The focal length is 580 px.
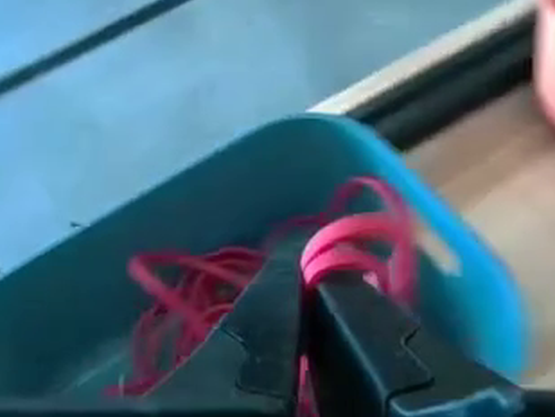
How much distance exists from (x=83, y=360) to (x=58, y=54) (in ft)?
5.32

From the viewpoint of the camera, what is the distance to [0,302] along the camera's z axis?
0.566 ft

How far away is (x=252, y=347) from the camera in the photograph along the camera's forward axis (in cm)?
6.9

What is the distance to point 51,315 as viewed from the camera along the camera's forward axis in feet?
0.61

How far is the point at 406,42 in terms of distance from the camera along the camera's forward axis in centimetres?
145.1

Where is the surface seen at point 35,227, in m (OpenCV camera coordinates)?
(-0.565, 0.044, 1.331)

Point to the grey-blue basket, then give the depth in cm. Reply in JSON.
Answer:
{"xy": [475, 275], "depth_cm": 15.9}

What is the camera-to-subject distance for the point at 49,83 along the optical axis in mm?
1582

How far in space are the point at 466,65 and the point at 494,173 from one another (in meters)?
0.05

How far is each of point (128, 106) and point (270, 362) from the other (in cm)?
149.7

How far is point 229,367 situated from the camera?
0.211ft

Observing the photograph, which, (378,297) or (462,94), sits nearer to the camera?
(378,297)

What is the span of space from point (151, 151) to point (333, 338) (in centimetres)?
135.7

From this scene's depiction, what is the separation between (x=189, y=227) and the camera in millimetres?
194

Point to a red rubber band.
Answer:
(361,234)

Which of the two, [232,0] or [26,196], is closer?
[26,196]

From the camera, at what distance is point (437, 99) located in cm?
23.5

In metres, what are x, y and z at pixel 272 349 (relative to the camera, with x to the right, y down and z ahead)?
(-0.001, 0.016, 0.069)

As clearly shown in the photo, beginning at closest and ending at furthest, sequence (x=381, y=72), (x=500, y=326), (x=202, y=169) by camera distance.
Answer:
(x=500, y=326) < (x=202, y=169) < (x=381, y=72)
